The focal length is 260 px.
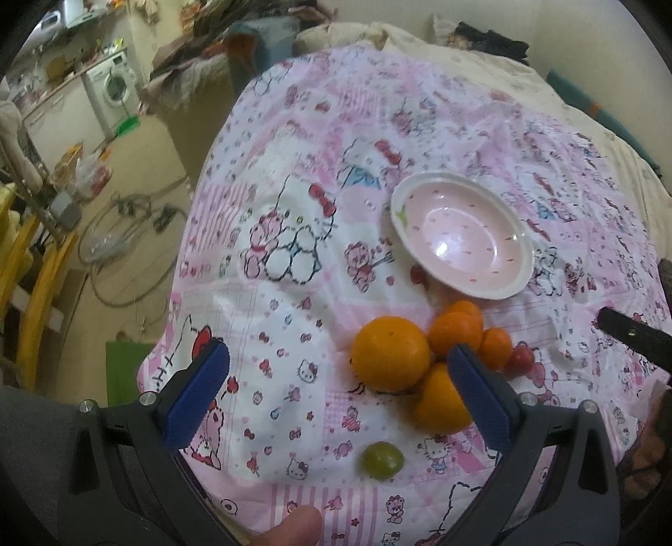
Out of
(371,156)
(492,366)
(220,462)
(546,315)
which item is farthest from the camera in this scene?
(371,156)

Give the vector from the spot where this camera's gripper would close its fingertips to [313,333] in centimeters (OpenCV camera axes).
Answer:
(-2.0, 2.0, 8.9)

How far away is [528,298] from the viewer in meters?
0.243

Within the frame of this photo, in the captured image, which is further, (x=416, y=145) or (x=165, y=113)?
(x=165, y=113)

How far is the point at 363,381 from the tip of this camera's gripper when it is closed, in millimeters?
81

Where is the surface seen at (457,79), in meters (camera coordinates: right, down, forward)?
(0.385, -0.614, 0.600)

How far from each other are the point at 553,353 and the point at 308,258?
0.975ft

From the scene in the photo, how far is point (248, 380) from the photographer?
0.183 metres

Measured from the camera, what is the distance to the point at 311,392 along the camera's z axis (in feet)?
0.616

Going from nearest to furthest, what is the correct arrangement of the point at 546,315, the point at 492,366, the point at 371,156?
1. the point at 492,366
2. the point at 546,315
3. the point at 371,156

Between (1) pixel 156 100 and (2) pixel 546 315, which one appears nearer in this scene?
(2) pixel 546 315

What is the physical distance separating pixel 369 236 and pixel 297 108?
301mm

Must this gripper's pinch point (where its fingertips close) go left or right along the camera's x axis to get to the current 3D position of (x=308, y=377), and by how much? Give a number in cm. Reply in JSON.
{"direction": "left", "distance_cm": 2.3}

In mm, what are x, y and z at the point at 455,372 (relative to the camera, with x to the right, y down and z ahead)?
(50, 44, 96)

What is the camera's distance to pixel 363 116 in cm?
42.7

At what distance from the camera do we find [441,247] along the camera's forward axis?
29.0cm

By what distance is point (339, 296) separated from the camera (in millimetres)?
237

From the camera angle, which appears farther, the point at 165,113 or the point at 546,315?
the point at 165,113

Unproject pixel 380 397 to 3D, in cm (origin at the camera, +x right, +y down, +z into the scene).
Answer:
(3.5, 10.6, 19.5)

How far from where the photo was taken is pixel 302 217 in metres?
0.264

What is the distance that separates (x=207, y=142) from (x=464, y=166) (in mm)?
741

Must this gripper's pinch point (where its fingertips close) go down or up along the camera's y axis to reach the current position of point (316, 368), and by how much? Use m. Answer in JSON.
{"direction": "down", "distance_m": 0.046}

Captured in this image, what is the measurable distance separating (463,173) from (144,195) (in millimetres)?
1379

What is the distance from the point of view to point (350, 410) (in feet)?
0.606

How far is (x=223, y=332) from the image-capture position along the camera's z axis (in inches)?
8.19

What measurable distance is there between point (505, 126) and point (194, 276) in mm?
677

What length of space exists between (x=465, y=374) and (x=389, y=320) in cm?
11.4
